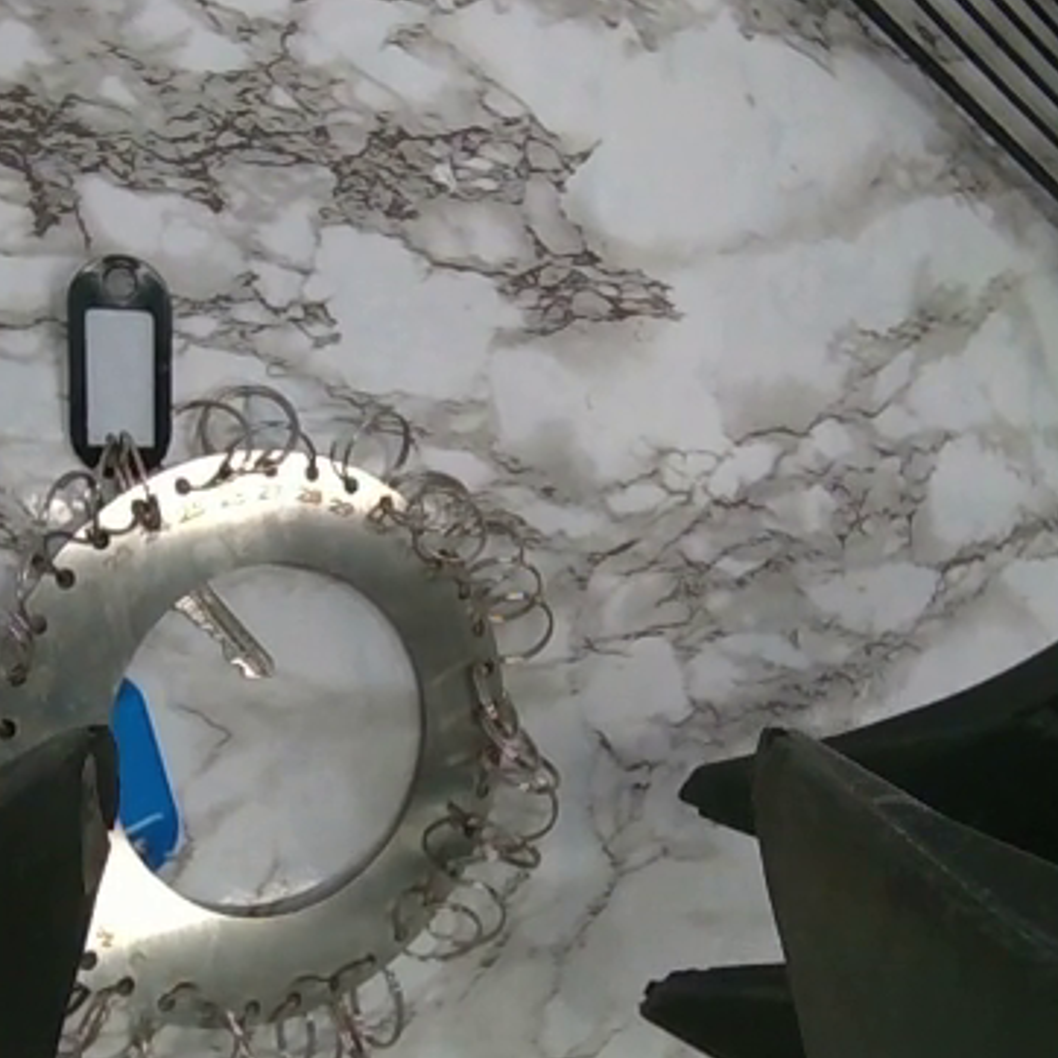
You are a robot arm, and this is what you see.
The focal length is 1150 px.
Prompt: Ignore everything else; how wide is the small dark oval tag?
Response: around 2.2 cm

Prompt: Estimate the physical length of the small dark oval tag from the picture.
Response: around 4.4 cm

